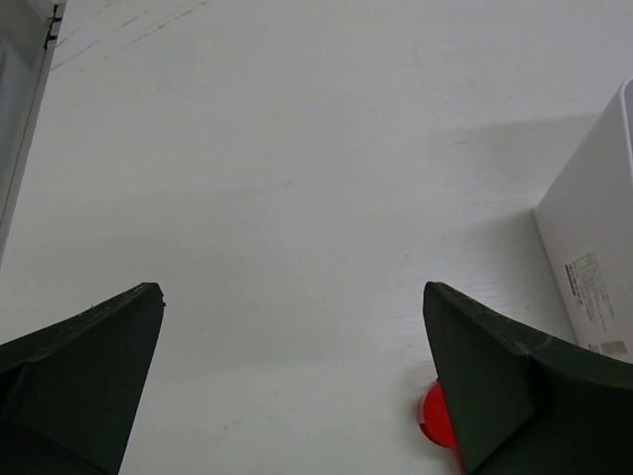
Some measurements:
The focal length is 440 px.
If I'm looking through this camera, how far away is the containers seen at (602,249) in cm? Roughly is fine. 26 cm
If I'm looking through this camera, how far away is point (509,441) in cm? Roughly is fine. 9 cm
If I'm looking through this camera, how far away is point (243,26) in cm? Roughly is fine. 46 cm
